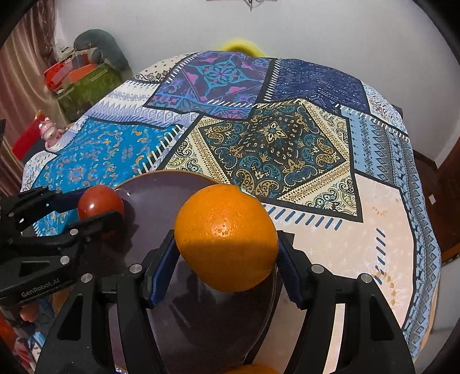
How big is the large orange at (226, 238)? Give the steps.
Physical size ≈ 4.8 cm
Edge pixels: (188, 264), (266, 212)
Apparent size = √((266 − 188)² + (264 − 212)²) = 94 px
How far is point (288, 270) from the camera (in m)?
0.077
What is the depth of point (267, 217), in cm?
8.8
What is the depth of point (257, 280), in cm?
8.4
